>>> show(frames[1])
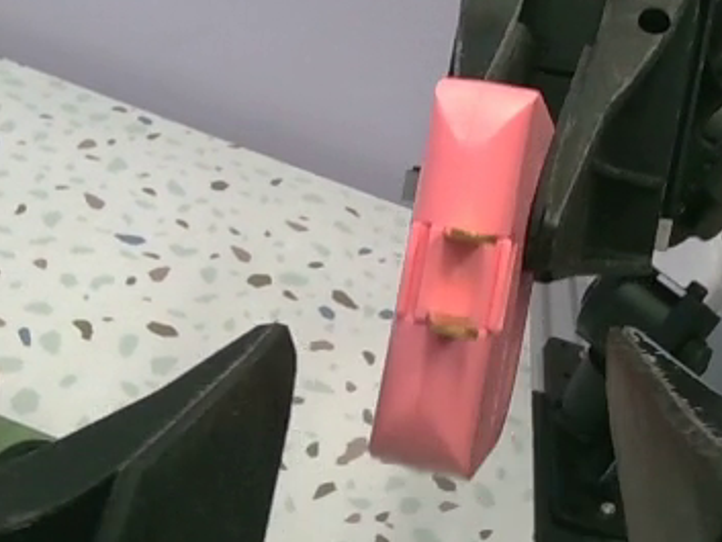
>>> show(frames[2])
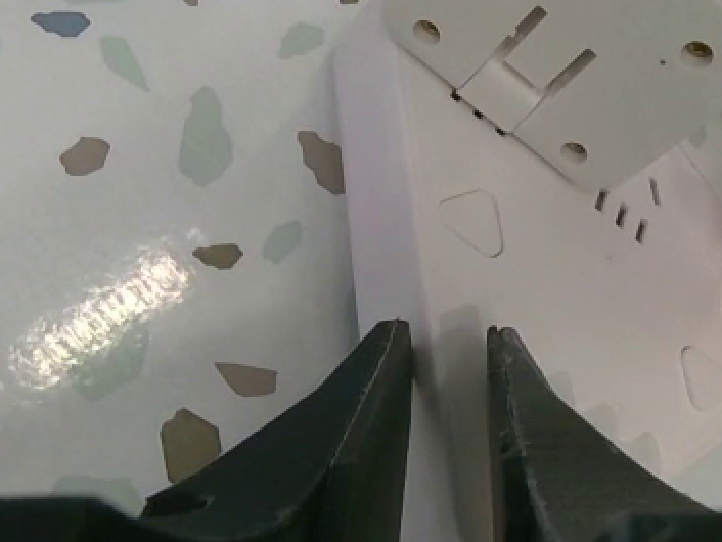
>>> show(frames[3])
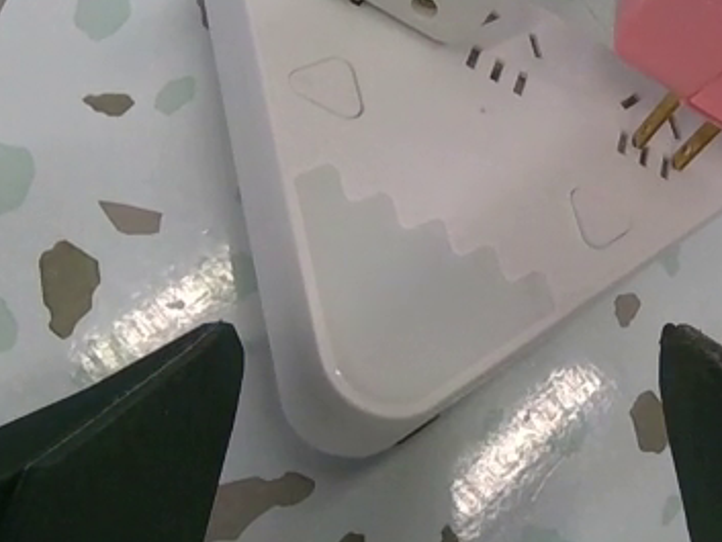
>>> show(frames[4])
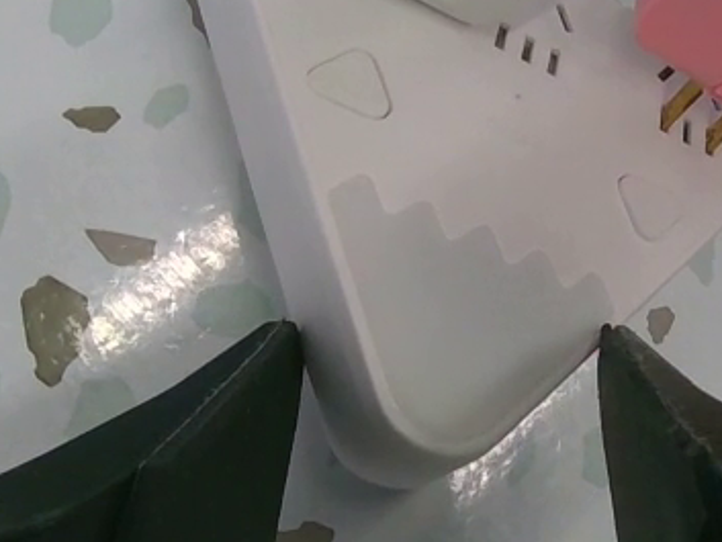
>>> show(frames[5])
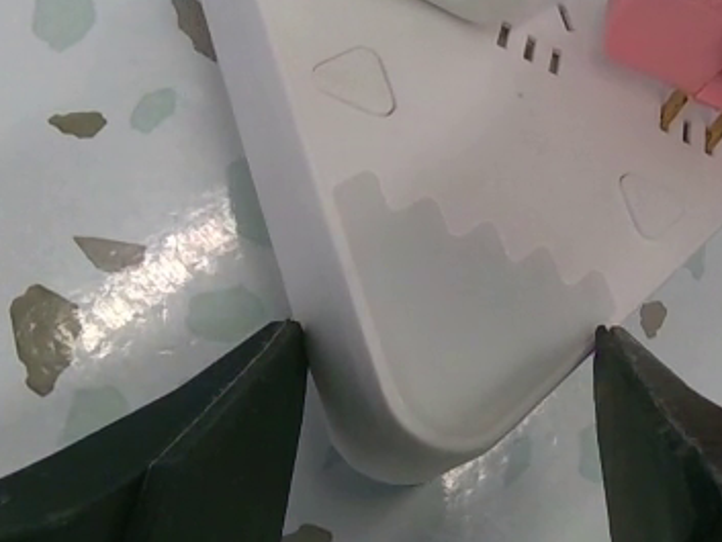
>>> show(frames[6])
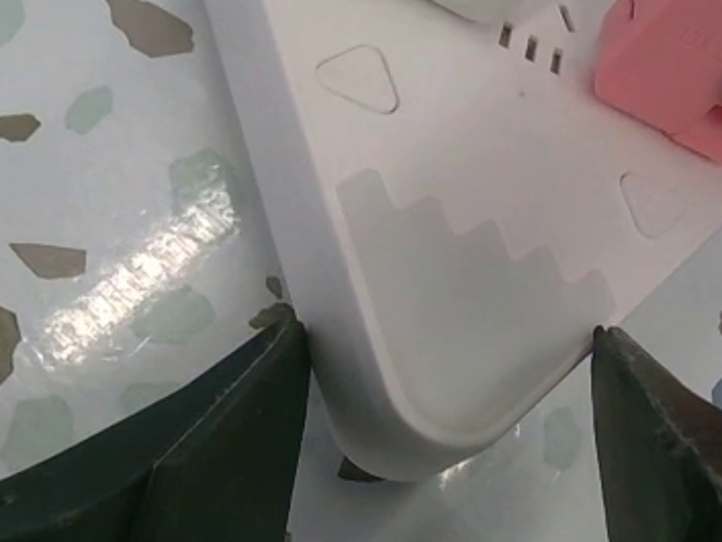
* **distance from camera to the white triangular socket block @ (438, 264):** 0.139 meters
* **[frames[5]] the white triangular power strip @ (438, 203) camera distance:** 0.143 meters
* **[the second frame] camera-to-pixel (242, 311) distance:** 0.186 meters
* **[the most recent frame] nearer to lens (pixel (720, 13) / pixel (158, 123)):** pixel (720, 13)
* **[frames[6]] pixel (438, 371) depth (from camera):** 0.132 meters
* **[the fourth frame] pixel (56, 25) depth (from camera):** 0.176 meters
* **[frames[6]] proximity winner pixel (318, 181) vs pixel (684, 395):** pixel (684, 395)
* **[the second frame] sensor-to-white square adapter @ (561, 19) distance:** 0.140 meters
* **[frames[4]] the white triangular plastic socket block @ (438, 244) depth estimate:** 0.138 meters
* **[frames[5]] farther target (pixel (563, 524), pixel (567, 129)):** pixel (563, 524)
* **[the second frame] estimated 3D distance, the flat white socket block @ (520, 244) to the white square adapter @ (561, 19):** 0.047 meters
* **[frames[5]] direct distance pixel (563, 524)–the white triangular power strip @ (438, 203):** 0.087 meters
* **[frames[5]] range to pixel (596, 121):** 0.162 meters
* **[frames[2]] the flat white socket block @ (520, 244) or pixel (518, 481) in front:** pixel (518, 481)
